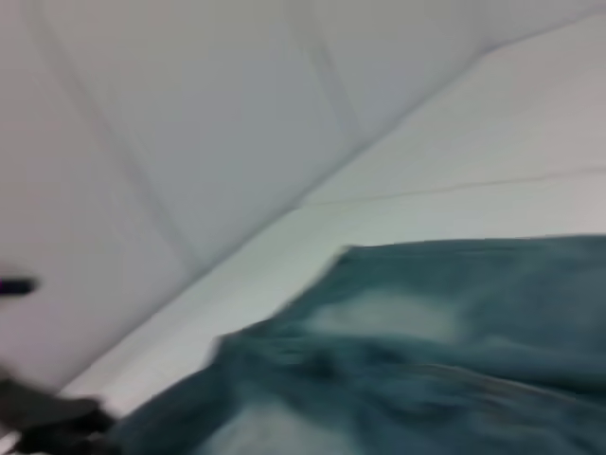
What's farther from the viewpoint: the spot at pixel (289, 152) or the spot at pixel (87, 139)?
the spot at pixel (289, 152)
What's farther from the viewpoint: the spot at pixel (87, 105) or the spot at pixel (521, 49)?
the spot at pixel (521, 49)
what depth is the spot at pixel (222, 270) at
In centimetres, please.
around 91.5 centimetres
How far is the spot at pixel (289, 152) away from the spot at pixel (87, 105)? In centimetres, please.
around 33.7 centimetres
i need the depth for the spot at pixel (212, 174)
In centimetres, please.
around 94.1 centimetres
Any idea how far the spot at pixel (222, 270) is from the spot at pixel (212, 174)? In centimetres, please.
around 15.9 centimetres
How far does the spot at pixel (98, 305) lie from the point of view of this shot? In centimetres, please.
around 87.0 centimetres
